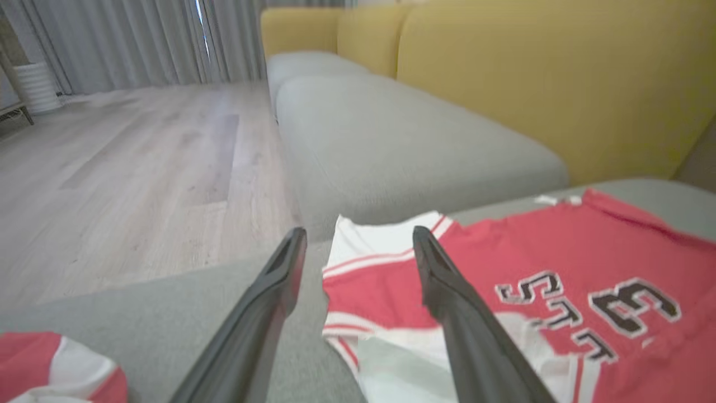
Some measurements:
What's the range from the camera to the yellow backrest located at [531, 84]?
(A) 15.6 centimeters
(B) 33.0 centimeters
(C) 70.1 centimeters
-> C
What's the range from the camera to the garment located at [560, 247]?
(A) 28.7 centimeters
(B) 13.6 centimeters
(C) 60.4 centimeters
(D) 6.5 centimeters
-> A
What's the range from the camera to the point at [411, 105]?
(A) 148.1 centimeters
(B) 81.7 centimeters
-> B
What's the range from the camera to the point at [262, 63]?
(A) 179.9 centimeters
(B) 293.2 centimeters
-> B
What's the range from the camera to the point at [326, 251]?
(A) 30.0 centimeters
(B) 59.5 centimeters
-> A
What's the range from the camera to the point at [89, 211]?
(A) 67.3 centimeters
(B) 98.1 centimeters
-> B
